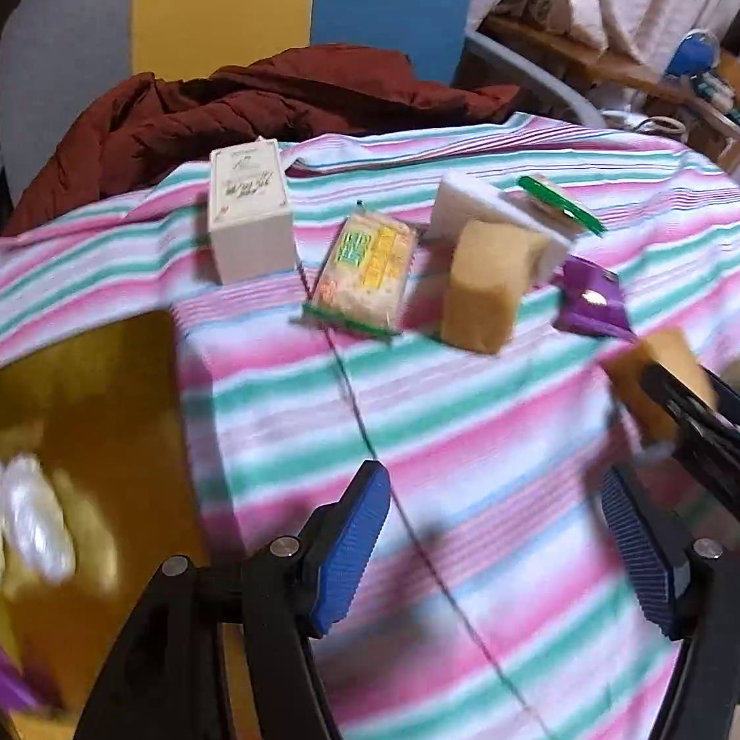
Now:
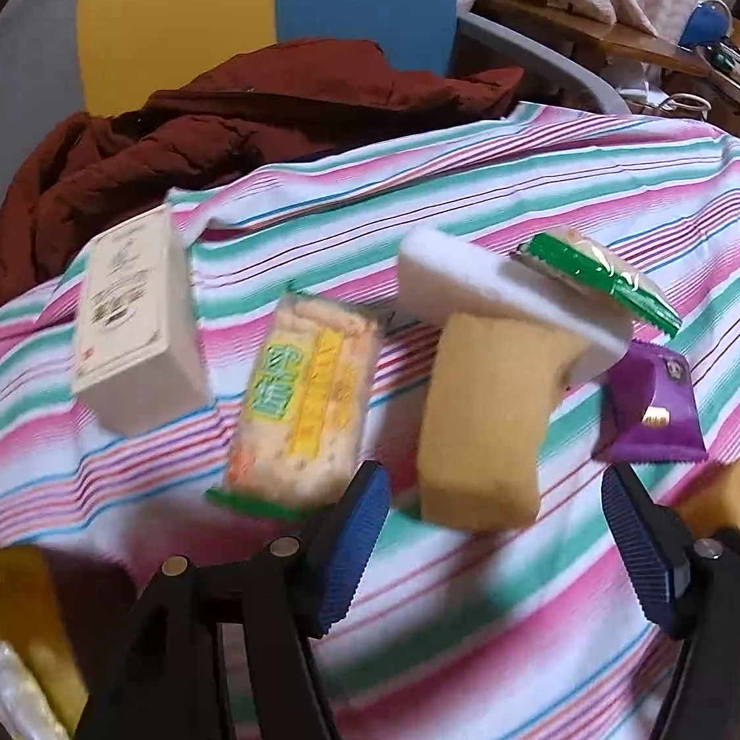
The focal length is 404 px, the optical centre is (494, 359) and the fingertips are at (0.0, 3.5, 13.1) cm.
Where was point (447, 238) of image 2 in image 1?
[469, 177]
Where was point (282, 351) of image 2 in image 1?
[357, 233]
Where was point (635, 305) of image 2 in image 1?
[579, 218]
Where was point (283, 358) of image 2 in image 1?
[358, 237]
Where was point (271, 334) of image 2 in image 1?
[348, 225]
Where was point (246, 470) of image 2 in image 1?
[330, 291]
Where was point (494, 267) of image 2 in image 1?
[497, 194]
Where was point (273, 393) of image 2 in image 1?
[352, 253]
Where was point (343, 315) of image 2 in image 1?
[396, 222]
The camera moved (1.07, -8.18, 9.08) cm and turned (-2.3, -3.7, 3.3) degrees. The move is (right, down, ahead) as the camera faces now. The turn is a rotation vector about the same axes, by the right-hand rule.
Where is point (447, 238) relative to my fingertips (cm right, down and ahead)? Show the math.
In image 1: (469, 177)
Lens distortion: too large to triangulate
Depth by eye ≈ 14.9 cm
Right of the camera ≈ -1.8 cm
Down from the camera ≈ -4.6 cm
Offset = (right, down, depth) − fingertips = (-1.8, -4.6, 14.9) − (0.0, 3.5, 13.1) = (-1.8, -8.1, 1.8) cm
If I closed now, would that point be between the fingertips? no
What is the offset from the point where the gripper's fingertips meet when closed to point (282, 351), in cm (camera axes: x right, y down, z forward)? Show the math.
In image 1: (357, 233)
Lens distortion: too large to triangulate
Depth by eye ≈ 15.0 cm
Right of the camera ≈ -8.8 cm
Down from the camera ≈ -0.4 cm
Offset = (right, down, depth) − fingertips = (-8.8, -0.4, 15.0) − (0.0, 3.5, 13.1) = (-8.8, -3.9, 1.9) cm
If I closed now, would that point be between the fingertips? no
